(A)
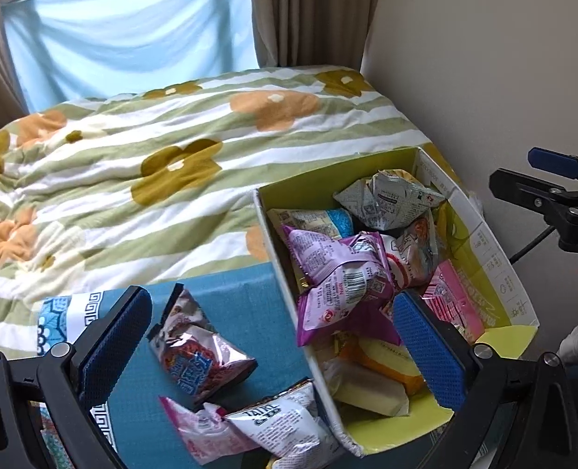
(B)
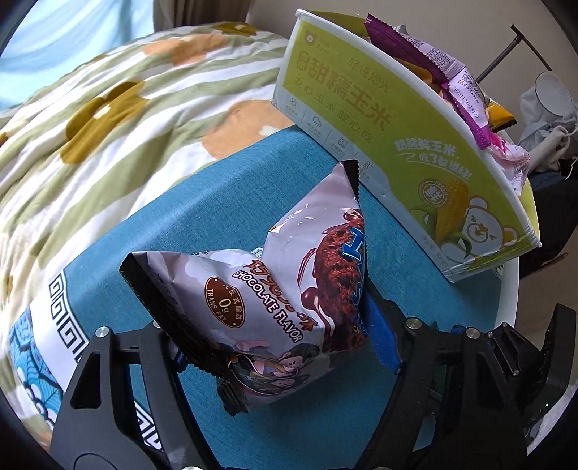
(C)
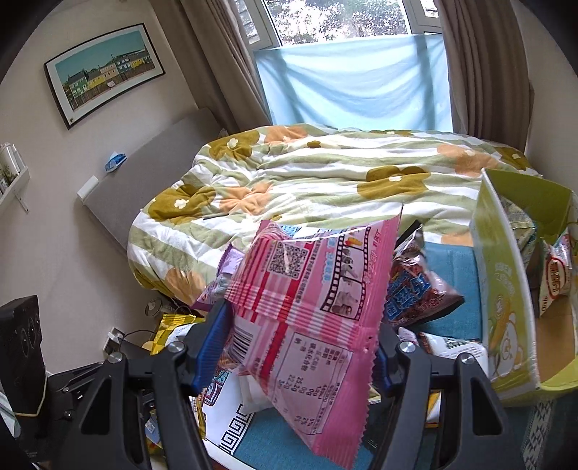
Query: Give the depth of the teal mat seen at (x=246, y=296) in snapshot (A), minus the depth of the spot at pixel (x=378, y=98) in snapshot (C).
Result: -724 mm
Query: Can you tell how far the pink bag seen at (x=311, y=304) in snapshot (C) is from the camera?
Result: roughly 80 mm
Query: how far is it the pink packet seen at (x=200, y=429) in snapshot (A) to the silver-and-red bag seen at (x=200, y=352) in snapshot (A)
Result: roughly 87 mm
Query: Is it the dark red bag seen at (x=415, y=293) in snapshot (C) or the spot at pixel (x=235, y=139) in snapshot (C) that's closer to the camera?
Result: the dark red bag seen at (x=415, y=293) in snapshot (C)
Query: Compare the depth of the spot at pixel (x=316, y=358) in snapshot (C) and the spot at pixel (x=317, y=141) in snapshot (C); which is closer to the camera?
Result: the spot at pixel (x=316, y=358) in snapshot (C)
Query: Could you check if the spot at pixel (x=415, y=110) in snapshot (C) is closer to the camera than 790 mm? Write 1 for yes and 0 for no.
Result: 0
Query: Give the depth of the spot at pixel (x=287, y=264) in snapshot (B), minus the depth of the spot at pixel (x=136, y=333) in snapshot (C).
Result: -896 mm
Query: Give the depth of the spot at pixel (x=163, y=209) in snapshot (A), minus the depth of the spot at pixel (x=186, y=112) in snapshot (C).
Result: -593 mm
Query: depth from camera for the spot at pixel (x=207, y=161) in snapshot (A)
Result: roughly 757 mm
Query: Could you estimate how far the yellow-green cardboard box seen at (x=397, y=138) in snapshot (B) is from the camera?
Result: roughly 154 mm
